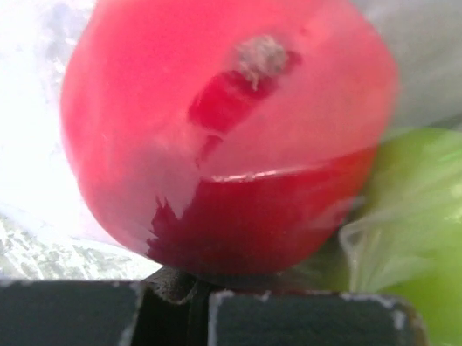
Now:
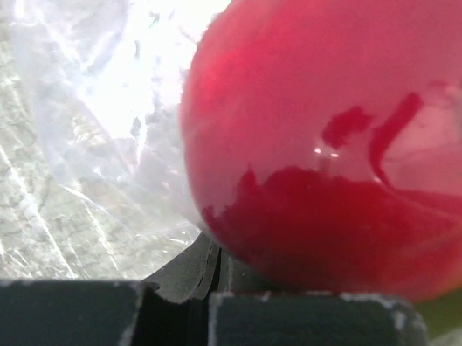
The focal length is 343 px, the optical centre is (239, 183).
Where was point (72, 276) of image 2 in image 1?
[76, 260]
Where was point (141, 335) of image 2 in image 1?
on the gripper
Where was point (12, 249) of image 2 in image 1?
[13, 233]
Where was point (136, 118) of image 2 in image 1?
hidden
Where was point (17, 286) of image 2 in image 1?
on the gripper
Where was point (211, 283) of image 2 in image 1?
on the gripper
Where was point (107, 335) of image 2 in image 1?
on the gripper
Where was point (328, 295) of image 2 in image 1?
on the gripper
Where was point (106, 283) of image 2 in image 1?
on the gripper
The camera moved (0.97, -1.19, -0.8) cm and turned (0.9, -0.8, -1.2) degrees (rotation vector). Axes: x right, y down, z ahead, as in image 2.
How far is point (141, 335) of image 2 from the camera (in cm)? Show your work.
Same point in image 1: it moves with the camera, so can't triangulate
Depth by eye ≈ 3.9 cm
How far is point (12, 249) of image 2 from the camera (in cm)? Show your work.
Same point in image 1: (13, 233)
Lens distortion: small
Corrected for the turn = (13, 233) rotated by (-0.9, 0.8, 1.2) degrees = (18, 233)
Parallax in y = 233 − 249 = -16 px
Pixels from centre = 233 − 183 = 50 px
Depth = (focal length × move down − pixels from centre × move ahead) / parallax = (343 × (-1.19) − 50 × (-0.8)) / (-16) = (-408.17 − (-40)) / (-16) = -368.17 / (-16) = 23.0 cm
